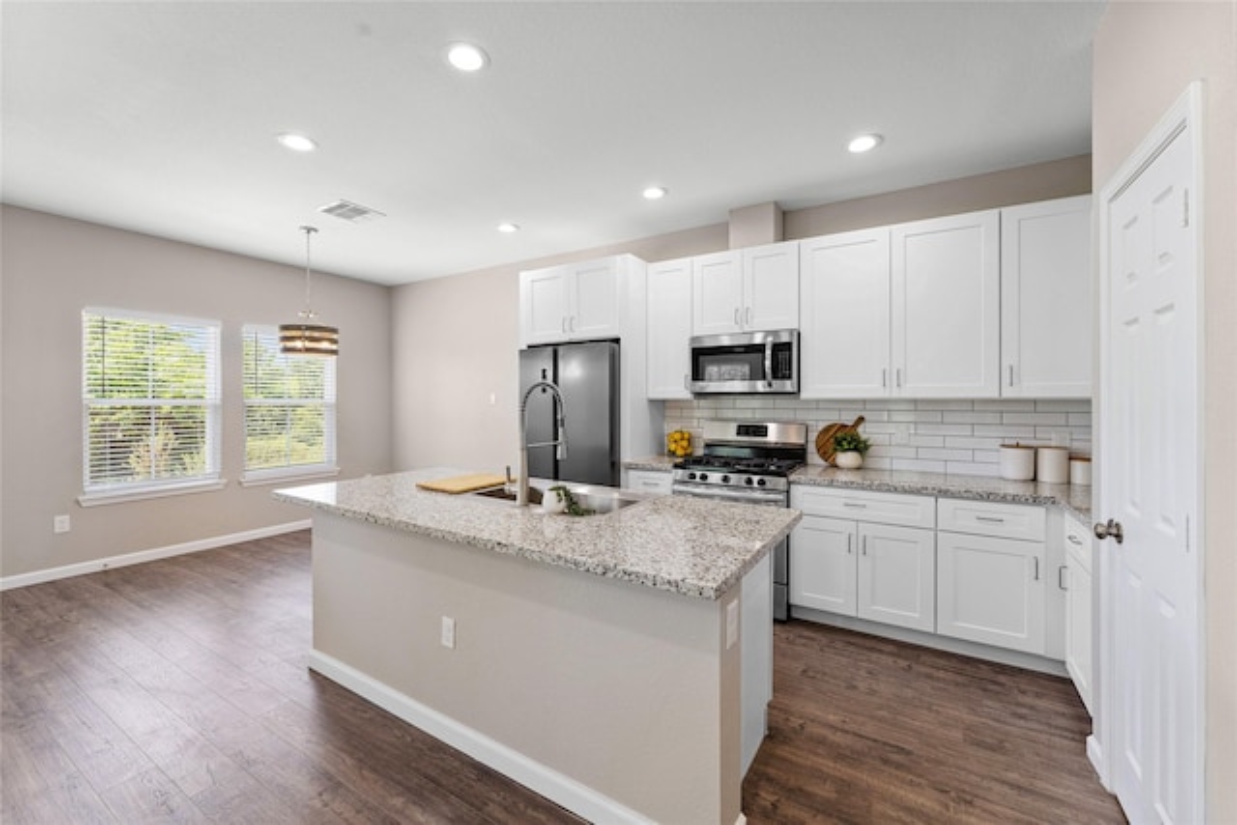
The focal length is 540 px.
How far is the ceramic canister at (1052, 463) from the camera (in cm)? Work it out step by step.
Endpoints: (1052, 445), (1052, 485)
Real size ≈ 20.8 cm
Apparent size = 485 - 445 = 40 px
Distance from the camera = focal length · real size / apparent size = 540 · 20.8 / 40 = 280.8 cm
